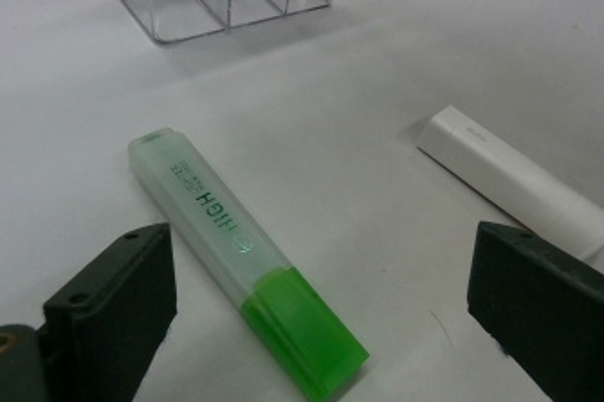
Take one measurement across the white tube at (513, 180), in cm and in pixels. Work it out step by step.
Physical size ≈ 2.4 cm
Opposite edges: (497, 206), (527, 159)
Size in pixels = √((527 − 497)² + (206 − 159)²) = 56 px
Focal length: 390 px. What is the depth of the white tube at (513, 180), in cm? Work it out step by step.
Distance = focal length × physical size ÷ size in pixels = 390 × 2.4 ÷ 56 = 16.7 cm
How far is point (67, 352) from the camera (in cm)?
6.2
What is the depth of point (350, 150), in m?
0.193
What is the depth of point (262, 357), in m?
0.131
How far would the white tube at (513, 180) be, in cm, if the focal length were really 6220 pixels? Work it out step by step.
Distance = focal length × physical size ÷ size in pixels = 6220 × 2.4 ÷ 56 = 266.6 cm
